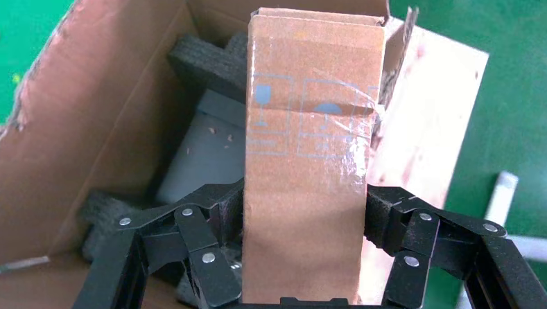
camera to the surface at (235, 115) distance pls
20.9 inches.

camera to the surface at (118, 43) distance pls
14.1 inches.

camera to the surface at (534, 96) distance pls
20.6 inches.

